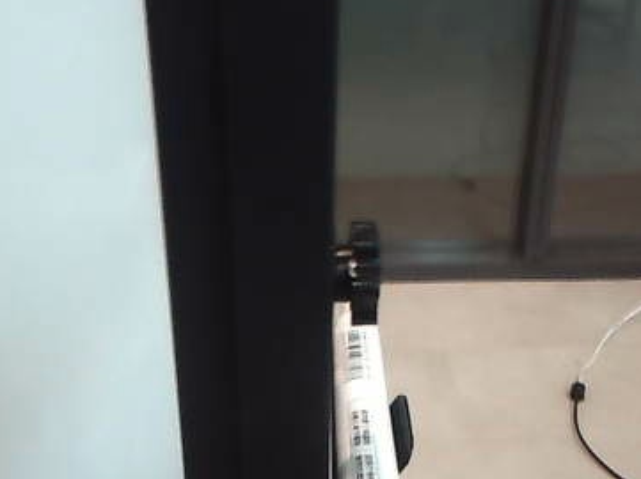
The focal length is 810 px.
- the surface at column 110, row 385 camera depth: 19.1 cm
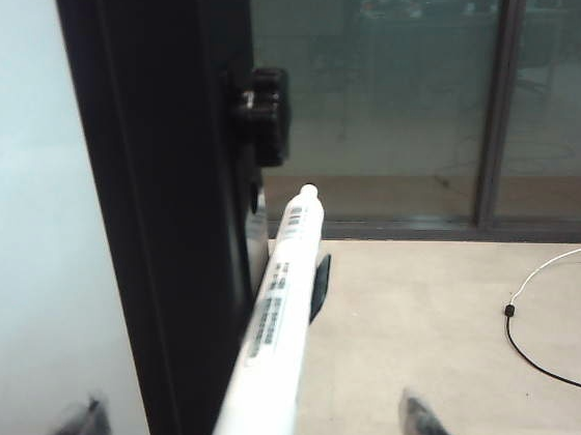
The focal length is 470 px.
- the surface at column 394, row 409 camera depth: 118.0 cm
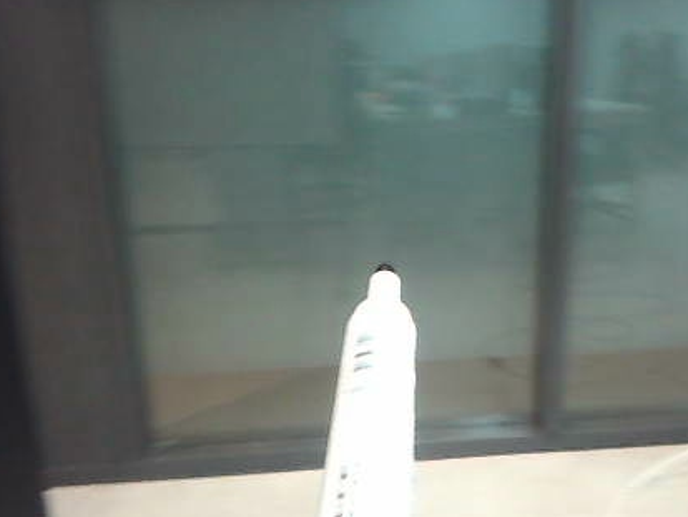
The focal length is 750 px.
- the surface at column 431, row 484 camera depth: 186.3 cm
